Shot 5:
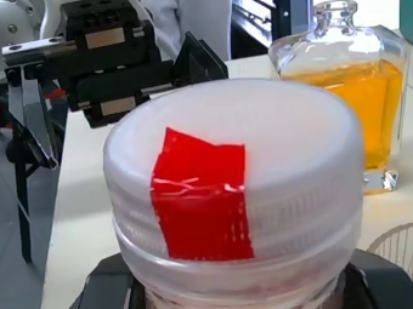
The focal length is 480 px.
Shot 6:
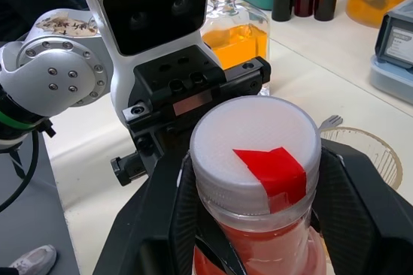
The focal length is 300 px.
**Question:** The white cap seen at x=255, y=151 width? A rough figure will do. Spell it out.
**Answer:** Thirty-two millimetres

